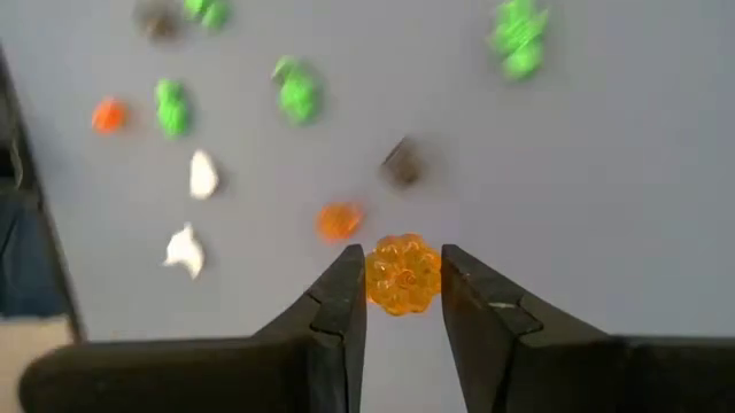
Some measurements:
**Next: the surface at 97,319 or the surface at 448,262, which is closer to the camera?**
The surface at 448,262

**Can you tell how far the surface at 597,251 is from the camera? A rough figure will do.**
18cm

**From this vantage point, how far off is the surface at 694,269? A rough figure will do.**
16cm

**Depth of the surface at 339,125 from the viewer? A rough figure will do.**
22cm

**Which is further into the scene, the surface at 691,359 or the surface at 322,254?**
The surface at 322,254

